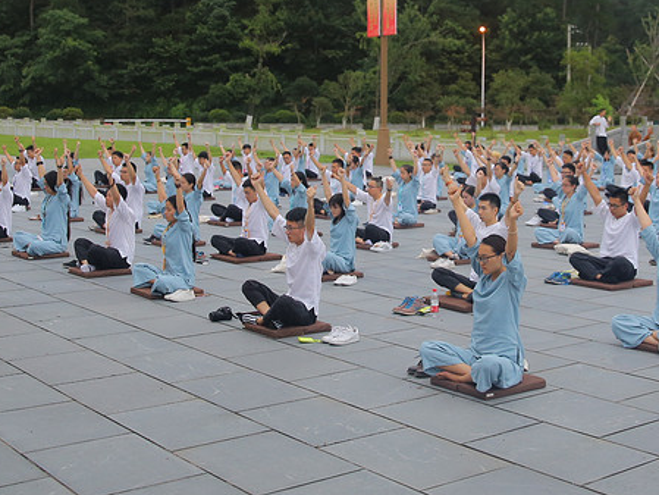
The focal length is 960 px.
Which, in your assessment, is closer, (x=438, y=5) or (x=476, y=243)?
(x=476, y=243)

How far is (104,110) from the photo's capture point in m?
59.8

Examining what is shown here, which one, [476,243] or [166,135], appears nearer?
[476,243]

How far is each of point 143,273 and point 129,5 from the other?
50639mm

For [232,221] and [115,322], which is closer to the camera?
[115,322]

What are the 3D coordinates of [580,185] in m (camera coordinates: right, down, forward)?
(3.98, -0.97, 14.83)

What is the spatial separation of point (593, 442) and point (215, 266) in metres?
8.05

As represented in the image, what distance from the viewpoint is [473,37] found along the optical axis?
55895 mm

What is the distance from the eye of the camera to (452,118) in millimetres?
48514

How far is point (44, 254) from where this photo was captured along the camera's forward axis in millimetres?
13892

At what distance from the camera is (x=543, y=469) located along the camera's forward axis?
18.9 feet

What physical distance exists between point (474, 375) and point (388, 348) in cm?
170

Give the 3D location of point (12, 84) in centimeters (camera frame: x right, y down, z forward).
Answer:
(-1895, -990, 5878)

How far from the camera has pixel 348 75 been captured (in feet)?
168

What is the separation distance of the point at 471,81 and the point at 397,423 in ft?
163

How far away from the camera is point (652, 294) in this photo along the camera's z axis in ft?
36.0

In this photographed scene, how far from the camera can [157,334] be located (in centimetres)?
942

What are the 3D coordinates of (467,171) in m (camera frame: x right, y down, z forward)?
(2.67, -1.48, 18.24)

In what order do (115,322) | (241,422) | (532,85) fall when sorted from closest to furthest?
1. (241,422)
2. (115,322)
3. (532,85)

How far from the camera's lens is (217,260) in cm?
1393

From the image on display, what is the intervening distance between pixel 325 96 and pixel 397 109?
4059 millimetres

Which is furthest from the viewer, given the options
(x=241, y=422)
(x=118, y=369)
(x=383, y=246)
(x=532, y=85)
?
(x=532, y=85)

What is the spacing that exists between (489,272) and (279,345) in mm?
2562
